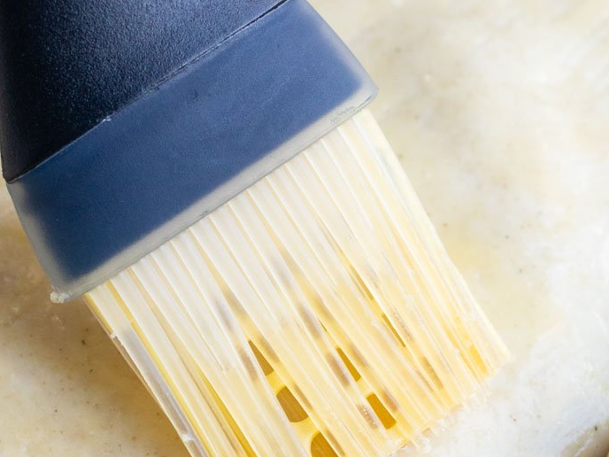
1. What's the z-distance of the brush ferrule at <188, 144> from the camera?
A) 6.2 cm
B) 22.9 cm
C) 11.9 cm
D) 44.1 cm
B)
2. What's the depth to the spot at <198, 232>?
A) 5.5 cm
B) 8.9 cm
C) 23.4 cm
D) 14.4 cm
C)
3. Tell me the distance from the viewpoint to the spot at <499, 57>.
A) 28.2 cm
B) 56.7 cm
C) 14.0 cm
A)
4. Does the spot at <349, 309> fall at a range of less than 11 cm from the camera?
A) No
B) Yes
A)
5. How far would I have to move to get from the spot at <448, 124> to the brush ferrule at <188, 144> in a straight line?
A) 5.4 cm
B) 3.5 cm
A)
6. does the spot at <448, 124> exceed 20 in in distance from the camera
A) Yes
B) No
B)
